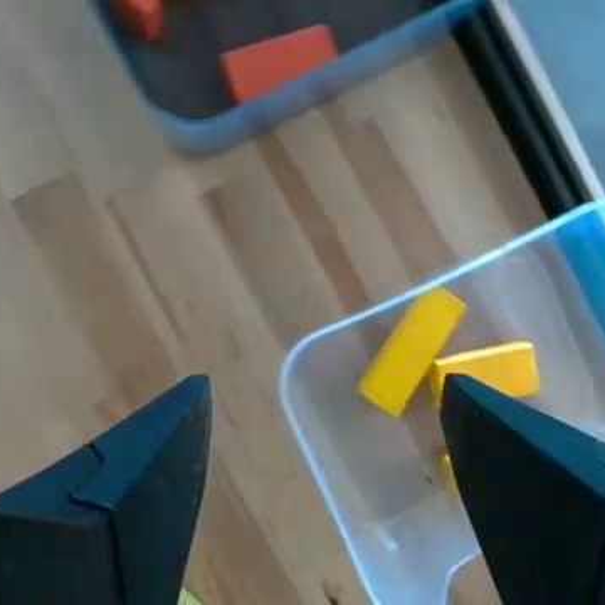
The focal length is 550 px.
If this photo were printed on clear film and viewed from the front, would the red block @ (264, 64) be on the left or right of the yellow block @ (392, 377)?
Left.
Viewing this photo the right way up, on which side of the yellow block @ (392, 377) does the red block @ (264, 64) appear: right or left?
Left.
